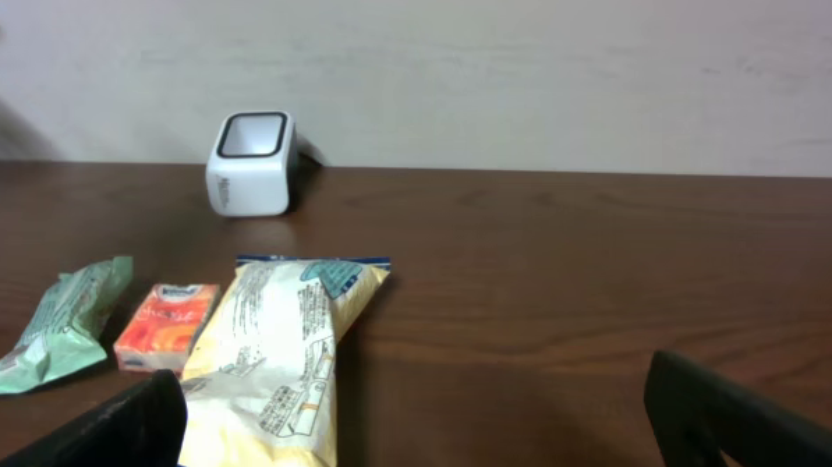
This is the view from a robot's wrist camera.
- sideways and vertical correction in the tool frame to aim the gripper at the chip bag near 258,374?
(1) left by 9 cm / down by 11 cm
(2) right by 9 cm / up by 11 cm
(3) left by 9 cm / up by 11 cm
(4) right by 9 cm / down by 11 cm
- (1) left by 9 cm / down by 11 cm
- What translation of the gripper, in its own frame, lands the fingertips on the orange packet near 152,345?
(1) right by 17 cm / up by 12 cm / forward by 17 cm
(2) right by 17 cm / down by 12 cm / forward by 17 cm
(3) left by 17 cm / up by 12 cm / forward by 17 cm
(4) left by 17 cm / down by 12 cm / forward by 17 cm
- (4) left by 17 cm / down by 12 cm / forward by 17 cm
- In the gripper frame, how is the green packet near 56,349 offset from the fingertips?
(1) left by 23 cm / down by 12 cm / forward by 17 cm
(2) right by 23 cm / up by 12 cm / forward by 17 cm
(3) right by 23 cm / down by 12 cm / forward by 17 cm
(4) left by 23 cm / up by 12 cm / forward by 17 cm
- (1) left by 23 cm / down by 12 cm / forward by 17 cm
